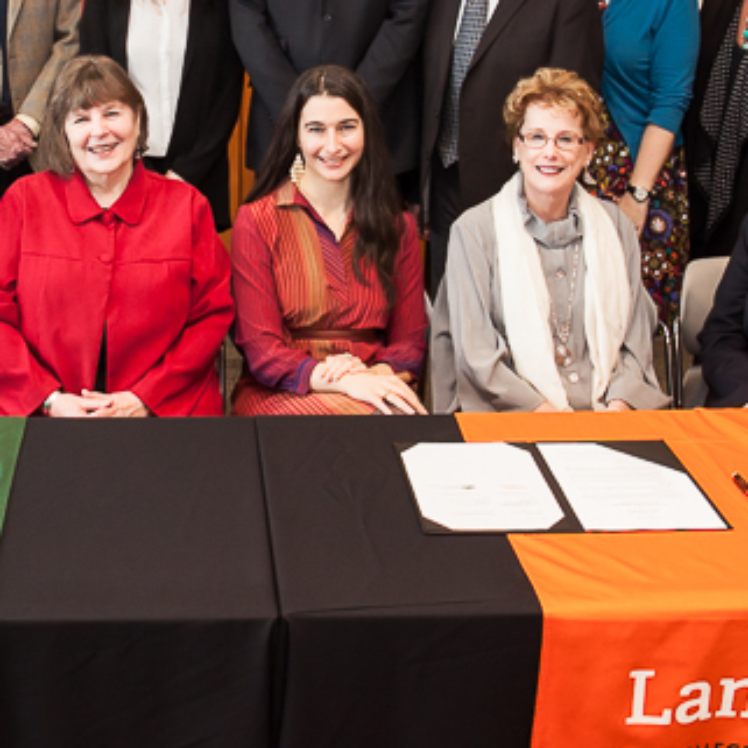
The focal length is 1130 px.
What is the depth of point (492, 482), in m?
1.84
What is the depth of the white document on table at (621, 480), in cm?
184.6
